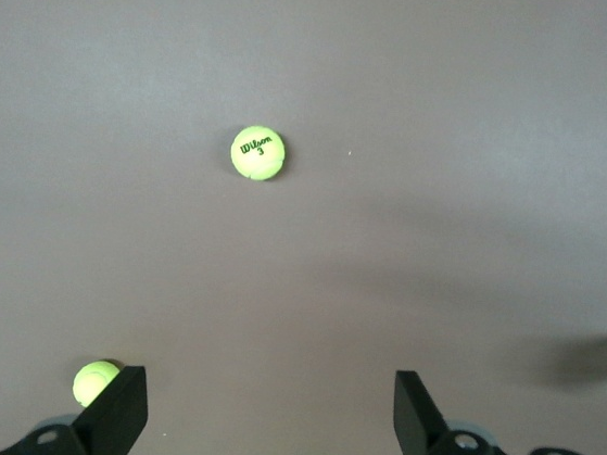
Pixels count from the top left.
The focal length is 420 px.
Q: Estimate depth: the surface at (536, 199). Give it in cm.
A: 58.7 cm from the camera.
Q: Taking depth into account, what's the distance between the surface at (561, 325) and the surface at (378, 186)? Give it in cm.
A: approx 34.7 cm
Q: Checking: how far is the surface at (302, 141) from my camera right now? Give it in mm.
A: Depth: 575 mm.
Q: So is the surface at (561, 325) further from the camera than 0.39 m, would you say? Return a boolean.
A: true
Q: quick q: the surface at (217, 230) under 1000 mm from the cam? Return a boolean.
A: true
